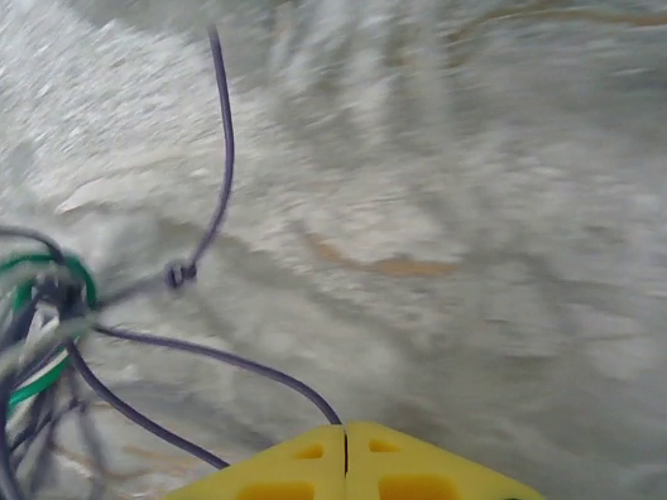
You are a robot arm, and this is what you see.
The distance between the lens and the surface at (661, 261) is 9.2 cm.
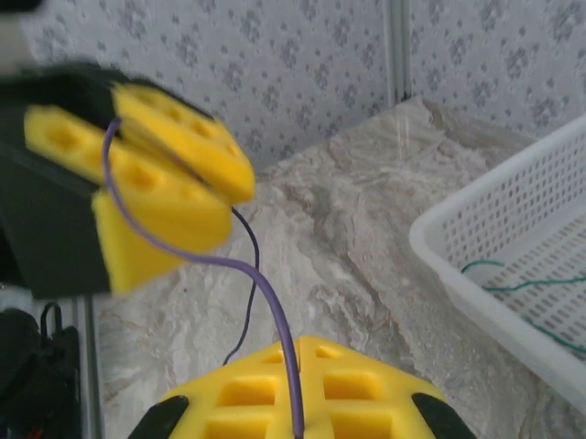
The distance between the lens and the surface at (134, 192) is 9.7 cm.
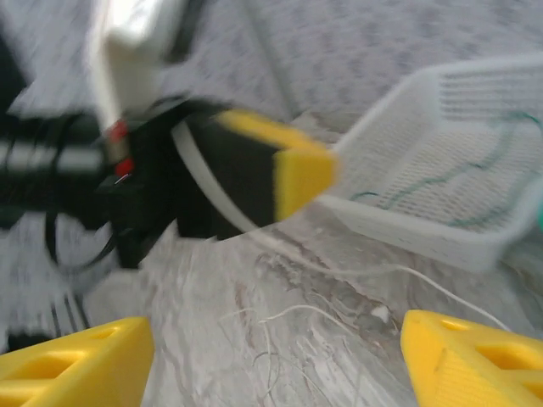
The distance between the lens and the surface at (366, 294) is 40.6 cm.
